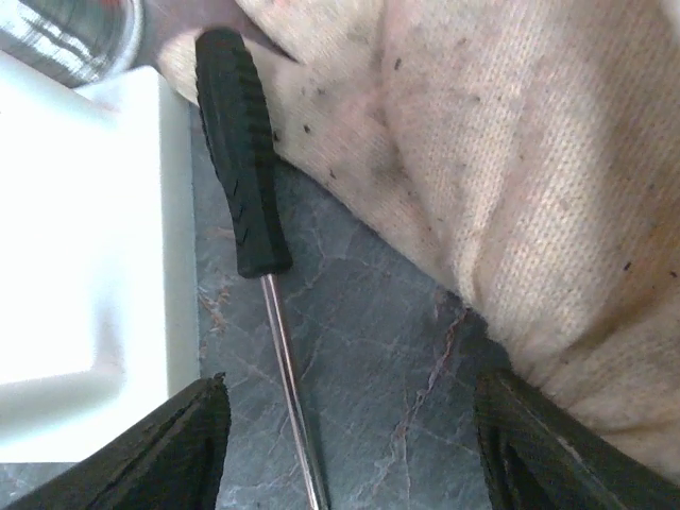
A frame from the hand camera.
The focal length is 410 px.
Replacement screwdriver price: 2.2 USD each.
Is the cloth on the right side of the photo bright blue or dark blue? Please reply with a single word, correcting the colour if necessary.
Beige
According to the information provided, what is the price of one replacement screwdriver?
2.2 USD
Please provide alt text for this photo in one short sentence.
A black-handled screwdriver rests on a dark surface beside a white container and a beige cloth.
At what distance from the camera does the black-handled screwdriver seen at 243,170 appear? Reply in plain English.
Measured from the camera, the black-handled screwdriver seen at 243,170 is 112 mm away.
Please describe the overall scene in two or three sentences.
A screwdriver with a black handle and a metal shaft lies on a dark, veined surface between a white container on the left and a crumpled beige cloth on the right. Part of a shiny, silvery object is visible in the upper left corner. Two dark gripper fingers extend into view from the bottom edge.
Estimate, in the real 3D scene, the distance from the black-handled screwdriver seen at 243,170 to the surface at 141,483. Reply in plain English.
In the real scene, the black-handled screwdriver seen at 243,170 and the surface at 141,483 are separated by 76 mm, point to point.
